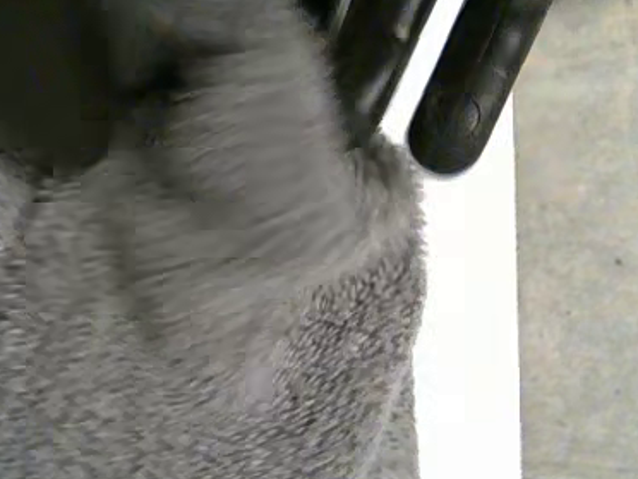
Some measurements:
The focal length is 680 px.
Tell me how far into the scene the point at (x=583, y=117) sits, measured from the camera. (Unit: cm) Roughly 80.3 cm.
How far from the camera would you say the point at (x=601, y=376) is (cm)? Roughly 69.8 cm.
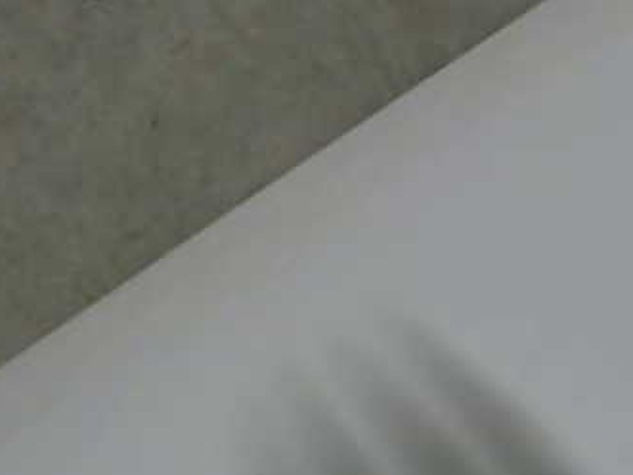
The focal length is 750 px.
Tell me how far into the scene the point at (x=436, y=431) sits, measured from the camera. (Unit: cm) Roughly 28.0 cm.
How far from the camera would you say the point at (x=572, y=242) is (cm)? Roughly 33.1 cm.
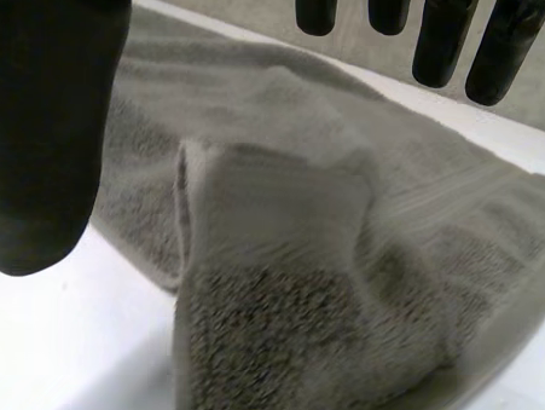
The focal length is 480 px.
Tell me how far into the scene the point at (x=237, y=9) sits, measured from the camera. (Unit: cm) Roughly 78.1 cm.
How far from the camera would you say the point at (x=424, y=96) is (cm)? Roughly 64.4 cm.
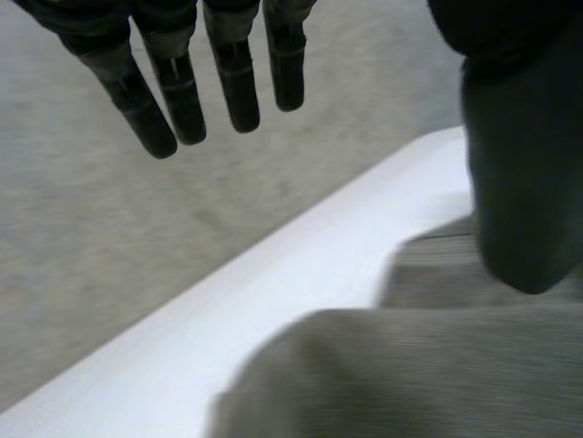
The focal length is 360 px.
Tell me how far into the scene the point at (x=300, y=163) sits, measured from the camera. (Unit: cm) Roughly 80.2 cm.
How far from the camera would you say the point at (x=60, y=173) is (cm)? Roughly 58.9 cm.
